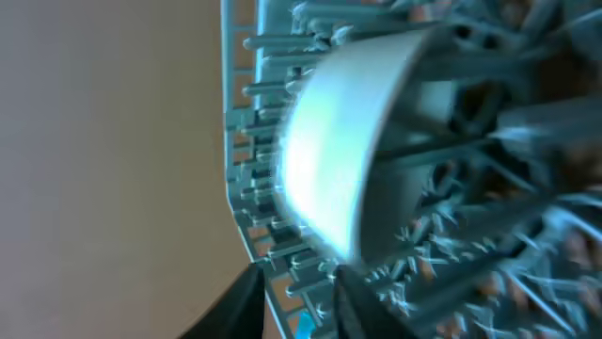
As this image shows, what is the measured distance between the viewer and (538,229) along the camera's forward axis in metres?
0.17

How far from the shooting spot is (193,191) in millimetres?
567

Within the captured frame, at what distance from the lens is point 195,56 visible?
0.42 m

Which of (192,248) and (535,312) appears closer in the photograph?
(535,312)

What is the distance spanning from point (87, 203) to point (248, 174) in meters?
0.27

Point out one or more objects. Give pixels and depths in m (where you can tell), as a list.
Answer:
- pale bowl (328, 161)
- grey dish rack (254, 188): 0.487 m

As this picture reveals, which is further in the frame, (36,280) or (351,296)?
(36,280)

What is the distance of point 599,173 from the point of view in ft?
0.48

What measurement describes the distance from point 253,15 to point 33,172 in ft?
1.22

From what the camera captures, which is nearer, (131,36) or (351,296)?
(351,296)

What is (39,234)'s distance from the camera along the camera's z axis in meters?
0.48

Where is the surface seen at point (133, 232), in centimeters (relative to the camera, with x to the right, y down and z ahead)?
(-30.6, 11.8, 56.2)

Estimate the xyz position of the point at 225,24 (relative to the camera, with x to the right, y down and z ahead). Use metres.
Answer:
(-0.081, -0.161, 0.338)

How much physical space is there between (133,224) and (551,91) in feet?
1.97

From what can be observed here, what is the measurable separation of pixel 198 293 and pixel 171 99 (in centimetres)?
55.5

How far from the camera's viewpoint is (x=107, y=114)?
0.41 m

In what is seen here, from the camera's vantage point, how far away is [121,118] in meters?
0.43

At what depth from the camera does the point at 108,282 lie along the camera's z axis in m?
0.61
